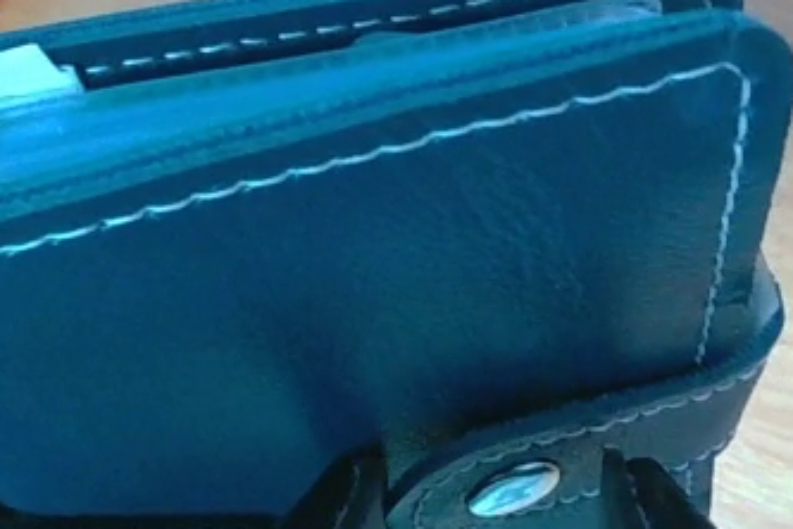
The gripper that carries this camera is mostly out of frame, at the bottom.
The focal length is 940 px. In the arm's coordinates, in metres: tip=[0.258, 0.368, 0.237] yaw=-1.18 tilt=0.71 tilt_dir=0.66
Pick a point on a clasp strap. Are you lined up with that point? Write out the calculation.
Clasp strap: at (639, 434)
Spot straight below the gripper: (494, 508)
Offset right in the picture ≈ 0.015 m
Offset up in the picture ≈ 0.008 m
Picture right, in the arm's axes = (cos(yaw), sin(yaw)) = (cos(-1.18), sin(-1.18)) = (0.381, -0.925)
Picture up, in the arm's axes = (-sin(yaw), cos(yaw)) = (0.925, 0.381)
Move = offset right × picture right + offset up × picture up = 0.015 × (0.381, -0.925) + 0.008 × (0.925, 0.381) = (0.013, -0.011) m
Goal = tip + move = (0.258, 0.368) + (0.013, -0.011) = (0.271, 0.357) m
Distance to move = √(0.013² + (-0.011)²) = 0.017 m
Lined up (within 0.02 m)? 0.017 < 0.02, so yes
